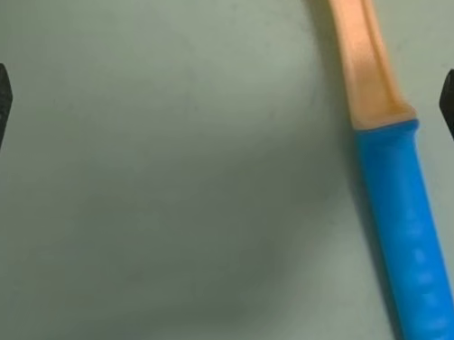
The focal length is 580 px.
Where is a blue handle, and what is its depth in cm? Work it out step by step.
Position in the image: (386, 145)
Edge pixels: (387, 275), (443, 263)
Size in the image = √((443 - 387)² + (275 - 263)²) = 57 px
Real size ≈ 1.5 cm
Depth = focal length · real size / size in the image = 580 · 1.5 / 57 = 15.3 cm
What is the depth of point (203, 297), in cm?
16.0
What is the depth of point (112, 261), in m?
0.16
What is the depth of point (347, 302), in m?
0.16
